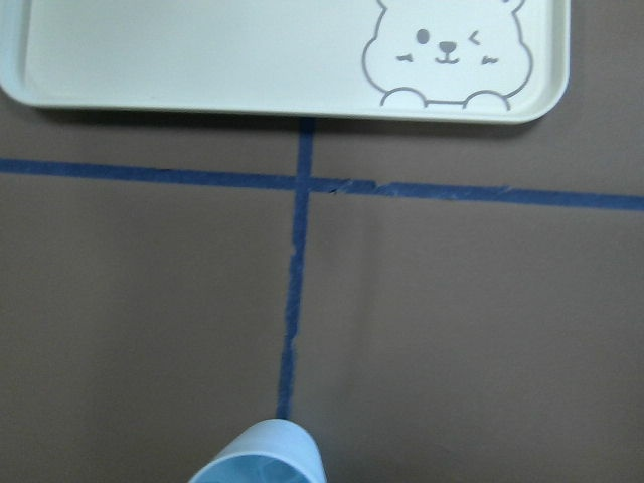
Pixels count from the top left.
the depth at point (340, 304)? A rough figure will do. about 31 centimetres
Point (44, 447) is how far from the camera? A rough figure will do. about 31 centimetres
Tell me if point (604, 335) is beyond 60 centimetres from the camera. no
What depth would a depth sensor at the camera report for point (583, 414)? A rough figure will do. about 30 centimetres
